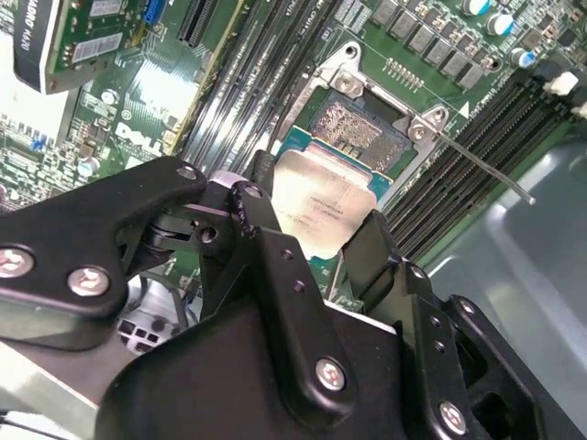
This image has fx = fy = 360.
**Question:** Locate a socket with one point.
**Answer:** [358, 125]

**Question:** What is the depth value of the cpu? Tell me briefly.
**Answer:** The camera is 14.5 centimetres from the cpu.

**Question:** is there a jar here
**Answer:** nope

